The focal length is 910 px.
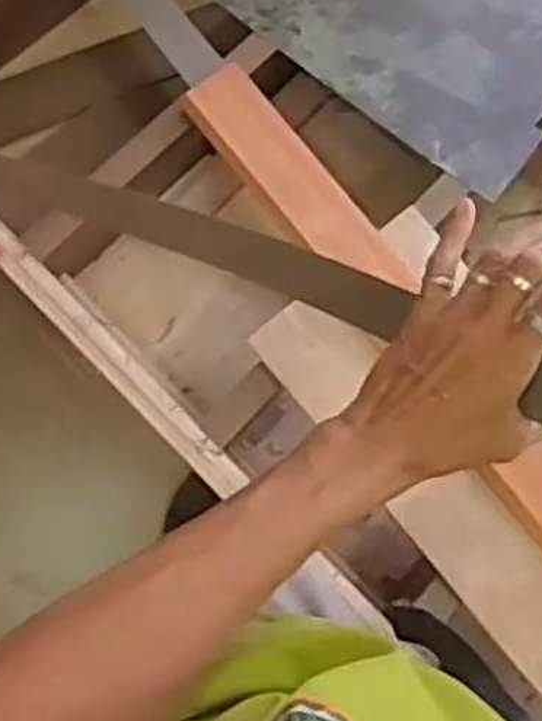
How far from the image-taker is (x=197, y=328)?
1.202m

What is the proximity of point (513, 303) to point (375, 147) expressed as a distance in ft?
2.660

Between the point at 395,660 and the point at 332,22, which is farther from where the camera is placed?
the point at 332,22

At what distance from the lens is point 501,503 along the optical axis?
1.025 meters

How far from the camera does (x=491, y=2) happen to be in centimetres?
112.5

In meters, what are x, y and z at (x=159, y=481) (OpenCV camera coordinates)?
(-0.176, 0.187, 1.494)

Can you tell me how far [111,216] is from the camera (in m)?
0.797

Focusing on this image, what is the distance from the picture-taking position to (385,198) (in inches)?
48.32

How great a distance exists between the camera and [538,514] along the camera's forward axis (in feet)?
3.332

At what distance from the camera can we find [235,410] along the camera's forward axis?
3.474 feet

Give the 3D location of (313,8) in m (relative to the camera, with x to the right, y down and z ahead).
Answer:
(0.055, -0.450, 1.117)

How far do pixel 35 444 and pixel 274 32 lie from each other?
2.459 feet

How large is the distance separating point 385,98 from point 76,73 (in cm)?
44.5

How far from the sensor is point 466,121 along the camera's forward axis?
3.587 ft

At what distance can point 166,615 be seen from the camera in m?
0.423

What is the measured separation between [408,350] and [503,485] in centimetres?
57.9

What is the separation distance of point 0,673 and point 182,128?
82.7 cm

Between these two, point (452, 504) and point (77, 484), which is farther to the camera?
point (77, 484)

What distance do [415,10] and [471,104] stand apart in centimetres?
14.6

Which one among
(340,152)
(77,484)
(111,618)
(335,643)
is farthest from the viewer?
(77,484)

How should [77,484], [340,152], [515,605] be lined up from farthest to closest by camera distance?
[77,484]
[340,152]
[515,605]

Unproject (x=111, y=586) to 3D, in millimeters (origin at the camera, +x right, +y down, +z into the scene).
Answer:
(-69, 96, 413)
